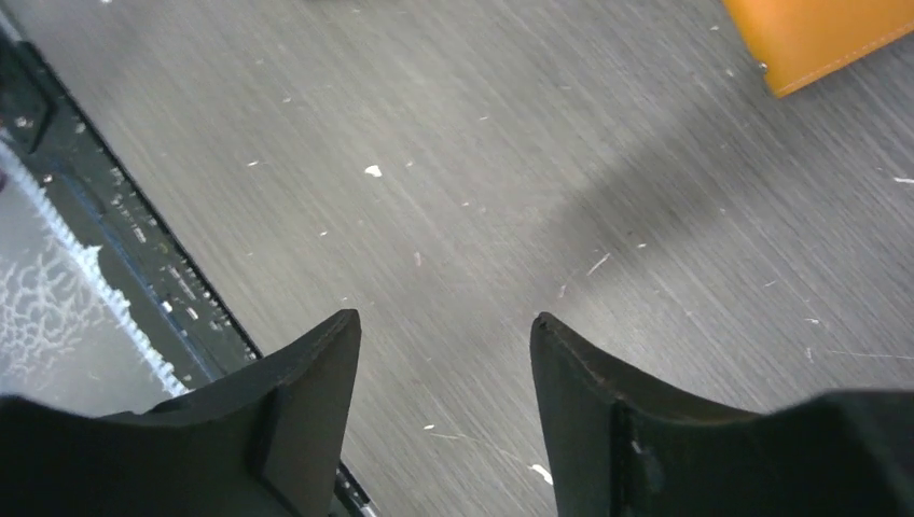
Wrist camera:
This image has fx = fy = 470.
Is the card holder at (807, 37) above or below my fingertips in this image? above
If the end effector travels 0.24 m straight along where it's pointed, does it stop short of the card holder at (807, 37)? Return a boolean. false
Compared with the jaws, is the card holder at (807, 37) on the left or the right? right
